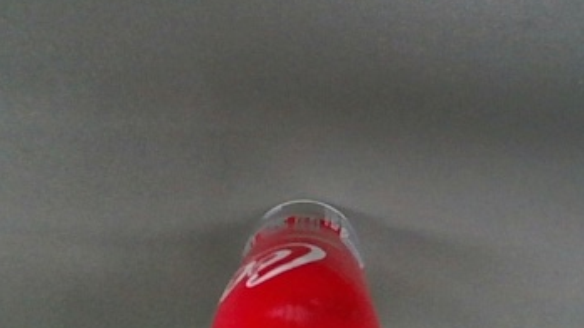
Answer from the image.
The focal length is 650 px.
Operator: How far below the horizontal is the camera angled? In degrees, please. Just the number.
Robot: 83
